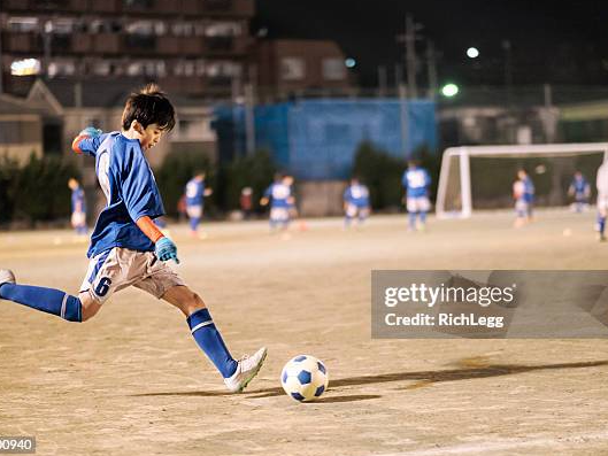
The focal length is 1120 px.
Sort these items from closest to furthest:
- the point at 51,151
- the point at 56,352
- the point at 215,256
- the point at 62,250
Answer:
the point at 56,352 → the point at 215,256 → the point at 62,250 → the point at 51,151

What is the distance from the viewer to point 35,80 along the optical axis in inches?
2243

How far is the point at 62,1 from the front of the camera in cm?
6031

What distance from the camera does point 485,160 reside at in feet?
151

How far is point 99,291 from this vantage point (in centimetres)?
672

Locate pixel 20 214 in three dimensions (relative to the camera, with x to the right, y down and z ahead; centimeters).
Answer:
(-1150, -56, 4557)

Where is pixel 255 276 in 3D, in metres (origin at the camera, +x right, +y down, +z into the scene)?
(-0.74, 0.74, 17.22)

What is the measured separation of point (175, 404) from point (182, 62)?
6049cm

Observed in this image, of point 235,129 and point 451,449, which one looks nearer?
point 451,449

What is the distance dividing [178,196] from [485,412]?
42.8 metres

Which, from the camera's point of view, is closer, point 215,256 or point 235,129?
point 215,256

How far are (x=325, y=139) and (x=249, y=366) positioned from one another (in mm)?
49525

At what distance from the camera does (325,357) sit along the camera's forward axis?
884 centimetres

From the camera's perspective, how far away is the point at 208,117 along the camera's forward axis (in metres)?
57.4

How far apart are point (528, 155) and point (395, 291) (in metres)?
35.7

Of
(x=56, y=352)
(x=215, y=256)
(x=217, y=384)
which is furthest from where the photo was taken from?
(x=215, y=256)

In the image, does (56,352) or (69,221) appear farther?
(69,221)

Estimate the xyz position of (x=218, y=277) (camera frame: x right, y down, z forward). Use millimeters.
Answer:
(-1309, 761, 17303)

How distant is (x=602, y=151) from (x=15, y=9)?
104 ft

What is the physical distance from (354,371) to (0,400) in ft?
8.18

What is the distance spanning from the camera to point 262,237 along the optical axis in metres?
31.6

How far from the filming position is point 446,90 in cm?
3723

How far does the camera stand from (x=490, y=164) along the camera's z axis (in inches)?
1832
